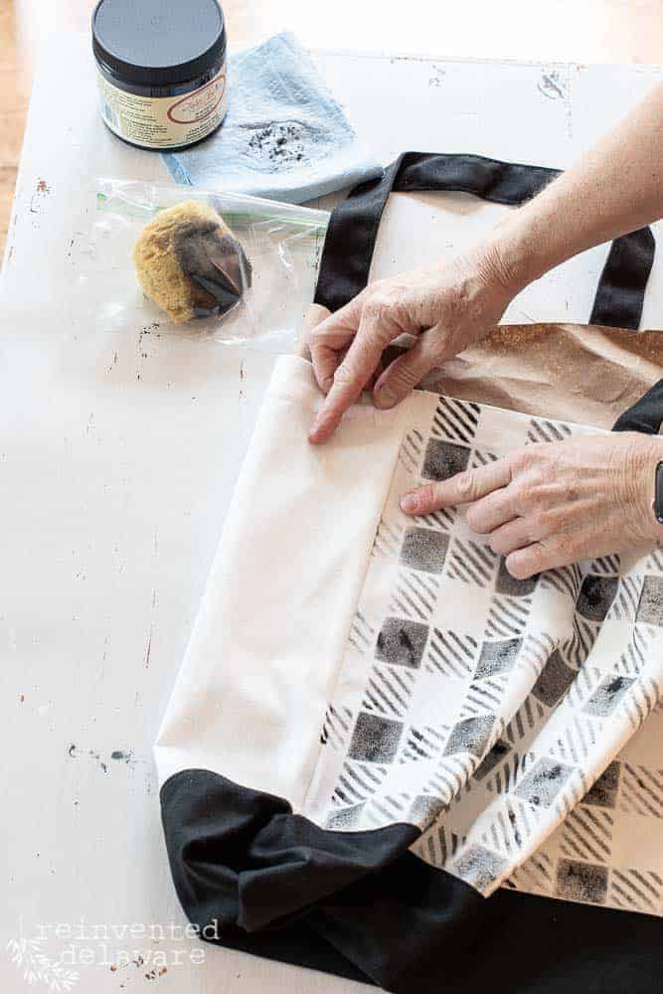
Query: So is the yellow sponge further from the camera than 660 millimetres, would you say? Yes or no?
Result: Yes.
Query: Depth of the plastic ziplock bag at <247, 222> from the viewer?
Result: ~1034 millimetres.
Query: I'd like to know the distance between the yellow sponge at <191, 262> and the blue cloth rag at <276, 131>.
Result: ~148 millimetres.
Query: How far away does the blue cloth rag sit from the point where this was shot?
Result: ~1065 millimetres.
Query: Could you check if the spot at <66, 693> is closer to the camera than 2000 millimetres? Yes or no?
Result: Yes.
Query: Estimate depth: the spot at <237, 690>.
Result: ~870 millimetres.
